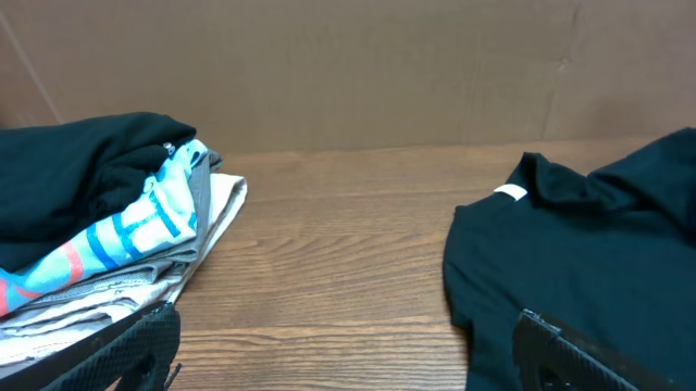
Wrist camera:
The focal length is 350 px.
[INFO] point (103,247) camera distance (m): 0.28
[INFO] farther object (point (96,210) | point (181,109)): point (181,109)
[INFO] more remote of point (196,360) and point (471,295): point (471,295)
[INFO] point (567,164) camera depth (m): 0.54
[INFO] distance camera to point (491,342) (m): 0.26
[INFO] point (96,210) to point (491,342) straight line (m): 0.36
